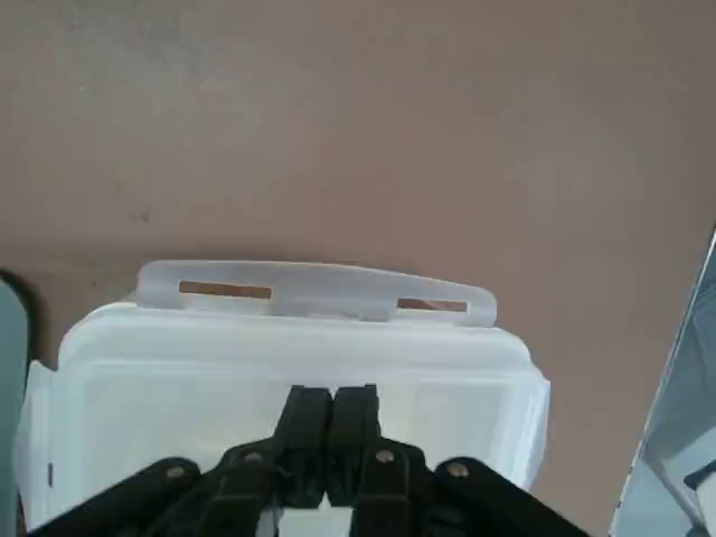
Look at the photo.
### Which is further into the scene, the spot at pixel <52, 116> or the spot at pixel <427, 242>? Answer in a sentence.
The spot at pixel <427, 242> is further away.

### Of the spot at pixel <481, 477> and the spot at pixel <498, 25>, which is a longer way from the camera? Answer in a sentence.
The spot at pixel <498, 25> is the farther one.

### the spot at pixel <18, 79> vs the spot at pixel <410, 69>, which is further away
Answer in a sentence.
I think the spot at pixel <410, 69>.

